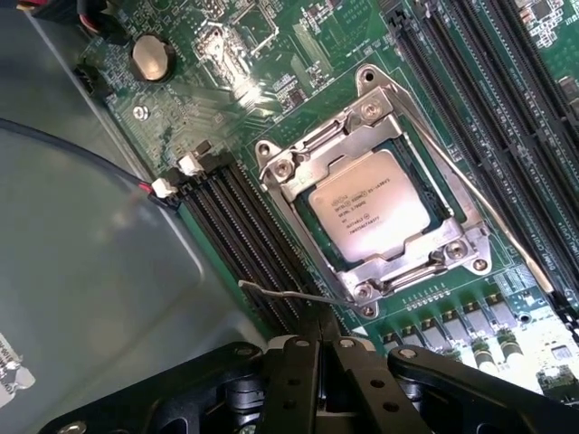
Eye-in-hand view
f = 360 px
ok so pixel (139, 345) and pixel (187, 382), which one is further away from the camera in this shot
Reply in plain English.
Answer: Of pixel (139, 345) and pixel (187, 382), the more remote from the camera is pixel (139, 345).
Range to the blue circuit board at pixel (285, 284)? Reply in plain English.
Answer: No blue circuit board in view, so I can't say.
what is distance of pixel (305, 270) to the camera
Reply in plain English.
Answer: From the lens, pixel (305, 270) is about 181 millimetres away.
Please tell me the depth of the green circuit board at pixel (271, 53) as seen from the camera. Reply in plain English.
Answer: The estimated depth of the green circuit board at pixel (271, 53) from the camera is 156 millimetres.
